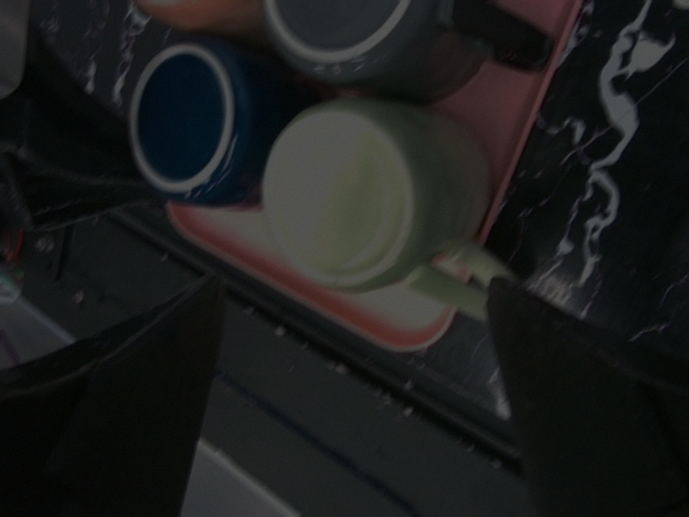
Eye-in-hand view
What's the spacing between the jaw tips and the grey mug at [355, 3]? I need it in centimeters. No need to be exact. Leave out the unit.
11
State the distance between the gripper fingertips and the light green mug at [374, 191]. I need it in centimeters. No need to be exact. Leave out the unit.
5
